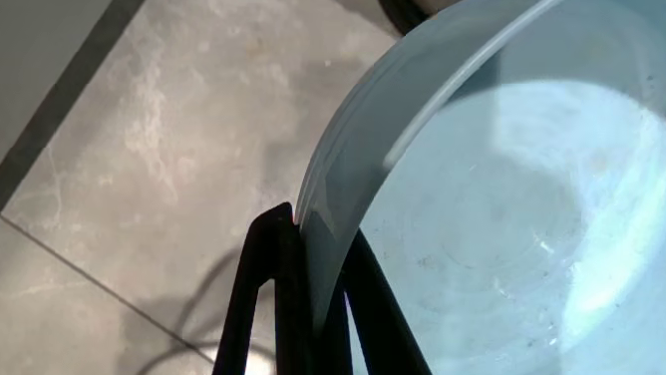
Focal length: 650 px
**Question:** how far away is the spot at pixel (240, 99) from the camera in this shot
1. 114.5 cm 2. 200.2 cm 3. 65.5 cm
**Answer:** 3

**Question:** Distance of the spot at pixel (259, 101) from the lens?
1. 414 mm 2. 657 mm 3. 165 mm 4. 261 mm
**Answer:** 2

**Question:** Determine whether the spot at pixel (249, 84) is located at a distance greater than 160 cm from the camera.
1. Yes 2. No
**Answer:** 2

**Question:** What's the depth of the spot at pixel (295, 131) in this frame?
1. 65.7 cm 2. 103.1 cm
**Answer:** 1

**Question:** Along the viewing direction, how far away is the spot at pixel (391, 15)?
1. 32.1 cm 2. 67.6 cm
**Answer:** 2

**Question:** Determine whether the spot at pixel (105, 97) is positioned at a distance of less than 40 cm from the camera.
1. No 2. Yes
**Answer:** 1

